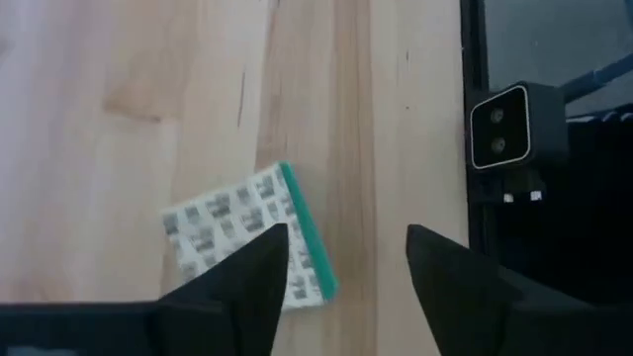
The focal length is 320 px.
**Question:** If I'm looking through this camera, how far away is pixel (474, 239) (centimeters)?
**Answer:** approximately 21.4 centimeters

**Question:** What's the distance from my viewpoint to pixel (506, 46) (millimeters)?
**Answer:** approximately 244 millimeters

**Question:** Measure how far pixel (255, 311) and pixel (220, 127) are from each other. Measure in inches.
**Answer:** approximately 5.8 inches

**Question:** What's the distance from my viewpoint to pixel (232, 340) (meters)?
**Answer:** approximately 0.057 meters

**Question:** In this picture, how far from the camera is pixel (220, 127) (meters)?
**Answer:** approximately 0.195 meters

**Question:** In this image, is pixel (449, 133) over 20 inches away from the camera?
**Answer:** no

